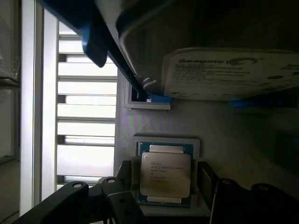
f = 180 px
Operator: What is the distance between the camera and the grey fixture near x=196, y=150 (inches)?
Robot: About 6.1 inches from the camera.
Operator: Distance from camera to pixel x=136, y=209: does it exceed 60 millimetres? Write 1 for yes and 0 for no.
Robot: 1
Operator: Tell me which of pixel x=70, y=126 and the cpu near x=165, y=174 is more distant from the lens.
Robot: Pixel x=70, y=126 is further away.
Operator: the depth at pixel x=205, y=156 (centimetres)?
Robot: Around 16.5 centimetres.
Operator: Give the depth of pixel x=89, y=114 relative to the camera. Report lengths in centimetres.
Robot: 17.8 centimetres or so.
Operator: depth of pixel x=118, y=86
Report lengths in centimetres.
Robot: The depth is 17.0 centimetres.
